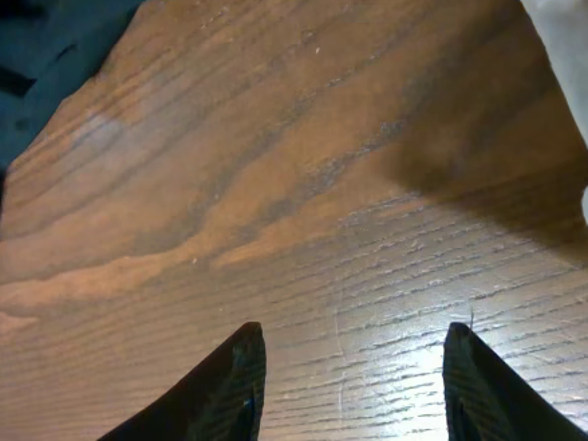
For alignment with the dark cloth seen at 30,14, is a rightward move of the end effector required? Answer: no
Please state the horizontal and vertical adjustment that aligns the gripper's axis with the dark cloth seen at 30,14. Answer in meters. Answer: left by 0.155 m, then up by 0.066 m
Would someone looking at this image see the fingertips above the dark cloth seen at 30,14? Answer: no
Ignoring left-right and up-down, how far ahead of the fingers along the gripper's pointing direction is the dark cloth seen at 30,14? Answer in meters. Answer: approx. 0.149 m
